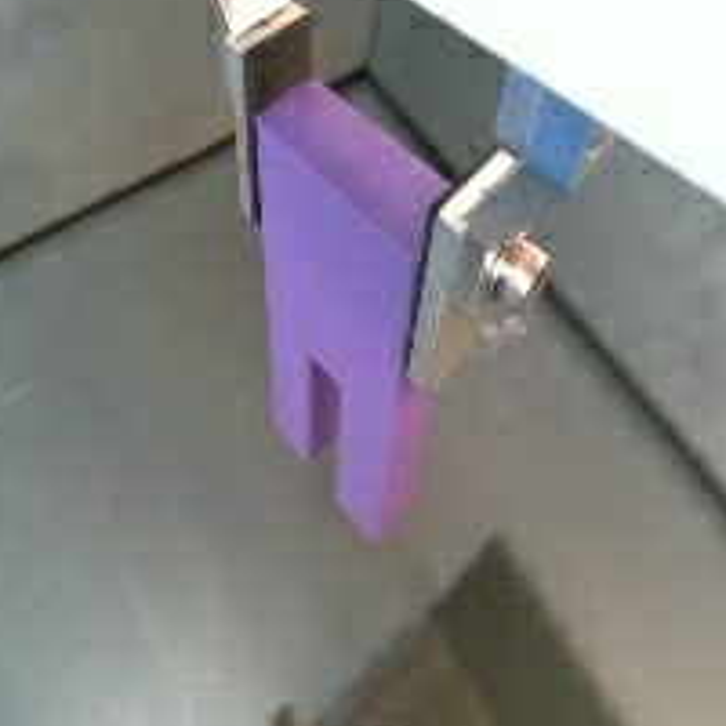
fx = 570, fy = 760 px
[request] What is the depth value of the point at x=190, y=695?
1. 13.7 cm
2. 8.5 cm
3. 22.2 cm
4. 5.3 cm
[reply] 3. 22.2 cm
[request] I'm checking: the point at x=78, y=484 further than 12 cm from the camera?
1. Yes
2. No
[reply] 1. Yes
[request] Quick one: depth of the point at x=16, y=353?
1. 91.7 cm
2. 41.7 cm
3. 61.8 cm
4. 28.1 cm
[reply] 4. 28.1 cm
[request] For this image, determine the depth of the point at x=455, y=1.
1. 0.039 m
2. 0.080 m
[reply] 2. 0.080 m
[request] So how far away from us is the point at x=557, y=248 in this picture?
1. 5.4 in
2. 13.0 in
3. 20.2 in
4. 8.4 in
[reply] 2. 13.0 in
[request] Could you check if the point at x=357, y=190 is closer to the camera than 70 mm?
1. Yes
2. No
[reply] 2. No
